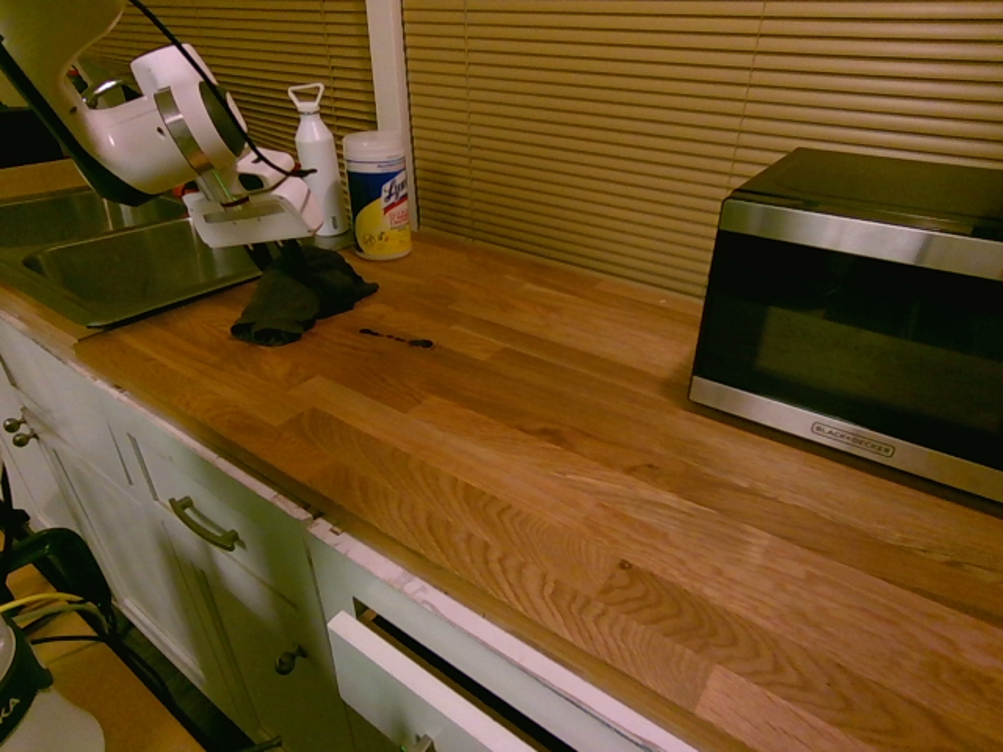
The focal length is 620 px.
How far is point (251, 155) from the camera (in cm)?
80.1
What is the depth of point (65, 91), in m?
0.56
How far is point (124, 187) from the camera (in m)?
0.67
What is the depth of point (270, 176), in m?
0.78
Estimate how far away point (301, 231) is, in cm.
82.9
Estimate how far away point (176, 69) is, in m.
0.69
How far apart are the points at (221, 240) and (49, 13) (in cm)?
42.1
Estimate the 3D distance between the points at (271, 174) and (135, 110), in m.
0.16
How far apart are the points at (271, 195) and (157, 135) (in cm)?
15.3
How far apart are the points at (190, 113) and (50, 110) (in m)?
0.13
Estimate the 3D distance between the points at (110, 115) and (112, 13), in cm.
19.0
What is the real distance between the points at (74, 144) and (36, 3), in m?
0.17
